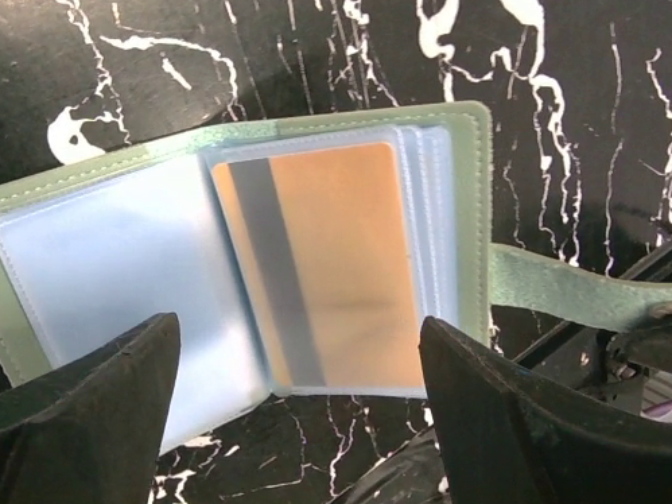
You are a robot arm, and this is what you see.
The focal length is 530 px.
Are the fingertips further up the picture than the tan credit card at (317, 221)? No
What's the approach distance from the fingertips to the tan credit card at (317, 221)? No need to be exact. Roughly 3cm
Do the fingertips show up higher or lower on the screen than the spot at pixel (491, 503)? Higher
